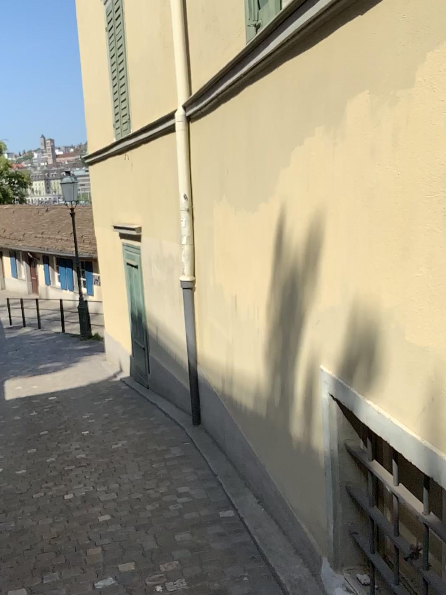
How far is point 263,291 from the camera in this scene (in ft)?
11.8

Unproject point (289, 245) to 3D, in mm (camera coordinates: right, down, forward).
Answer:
(302, -232, 3129)

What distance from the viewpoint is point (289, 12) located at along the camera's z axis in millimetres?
2881

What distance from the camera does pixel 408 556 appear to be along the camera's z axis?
234cm

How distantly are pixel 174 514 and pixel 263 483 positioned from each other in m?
0.57

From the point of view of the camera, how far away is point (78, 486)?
4.83 m

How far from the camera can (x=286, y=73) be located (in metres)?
3.09

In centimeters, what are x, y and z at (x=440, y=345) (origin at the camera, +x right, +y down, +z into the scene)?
(56, 12, 178)

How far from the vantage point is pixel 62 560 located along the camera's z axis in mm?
3582

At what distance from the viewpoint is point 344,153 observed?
241 centimetres

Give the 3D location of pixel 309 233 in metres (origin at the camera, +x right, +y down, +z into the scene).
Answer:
(0.35, -0.26, 2.85)

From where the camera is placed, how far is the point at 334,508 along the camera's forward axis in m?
2.83

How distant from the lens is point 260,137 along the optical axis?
3.58 metres

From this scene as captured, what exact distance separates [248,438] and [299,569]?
50.6 inches

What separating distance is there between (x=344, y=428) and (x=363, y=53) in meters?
1.35

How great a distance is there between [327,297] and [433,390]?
858mm
